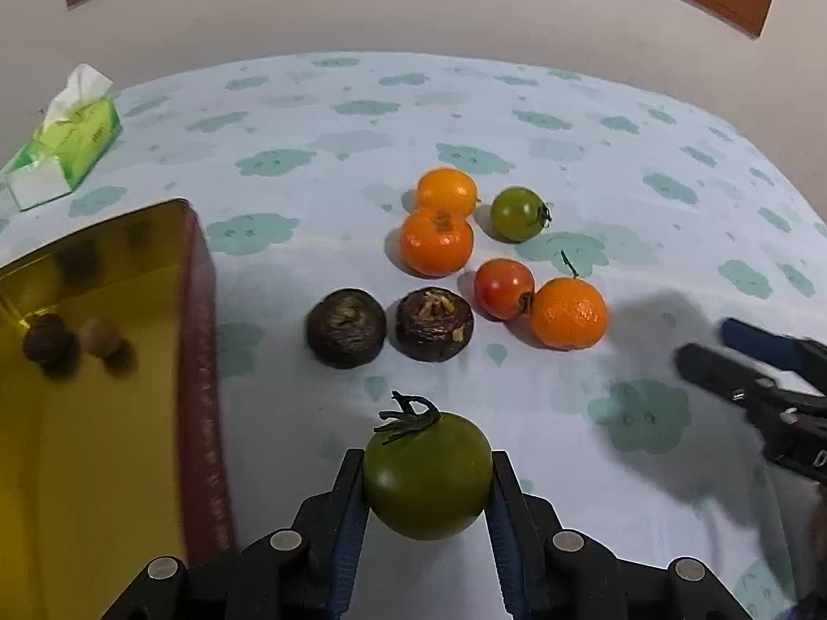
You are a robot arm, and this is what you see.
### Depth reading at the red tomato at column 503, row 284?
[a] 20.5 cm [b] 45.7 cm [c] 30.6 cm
[a]

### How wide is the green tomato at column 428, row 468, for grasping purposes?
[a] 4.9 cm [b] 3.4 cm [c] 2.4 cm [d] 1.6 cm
[b]

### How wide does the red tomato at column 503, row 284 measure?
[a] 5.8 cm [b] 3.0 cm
[b]

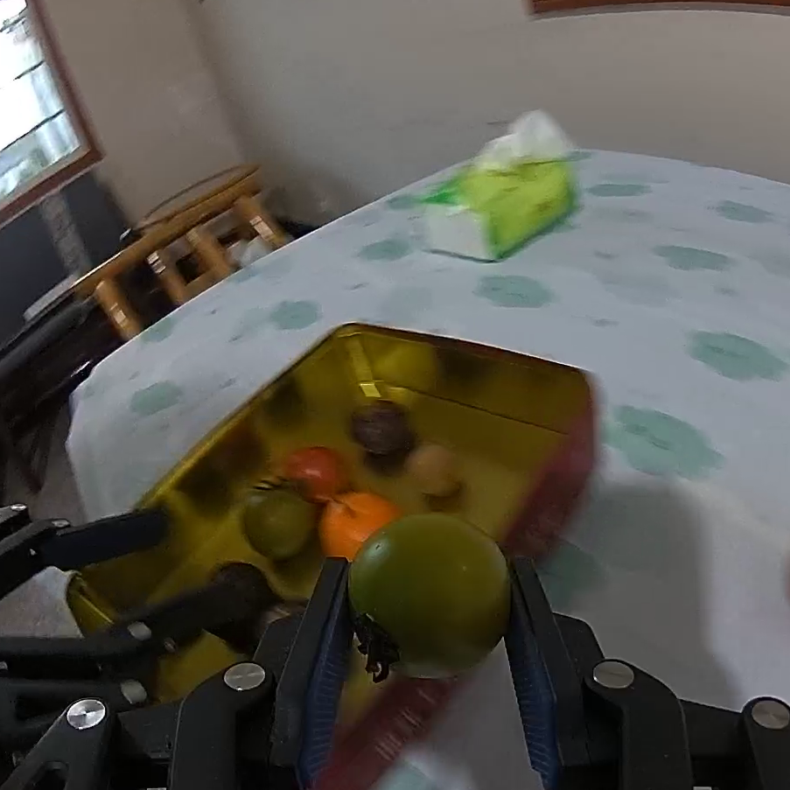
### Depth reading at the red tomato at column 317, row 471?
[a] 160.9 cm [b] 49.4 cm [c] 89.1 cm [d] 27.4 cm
[d]

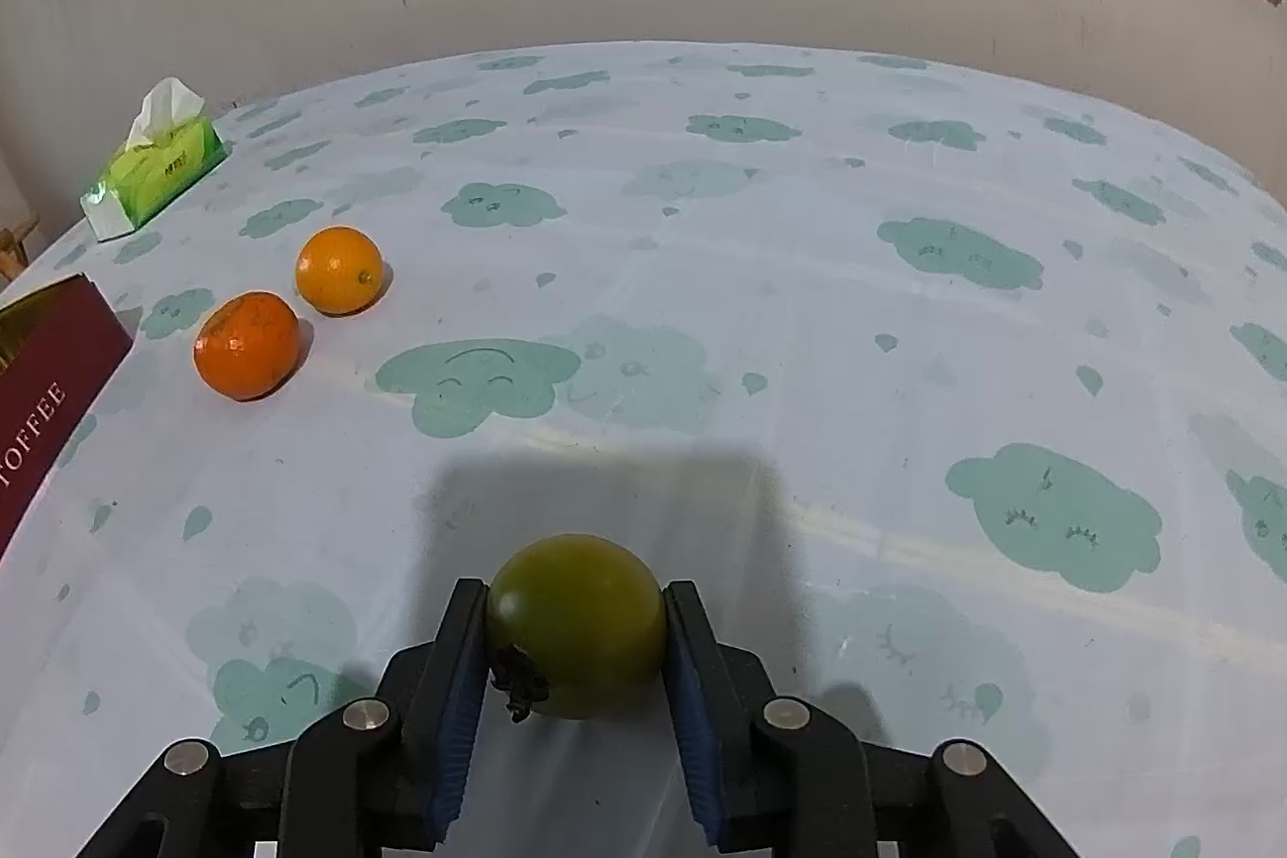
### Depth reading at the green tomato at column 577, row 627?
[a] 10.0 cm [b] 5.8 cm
[a]

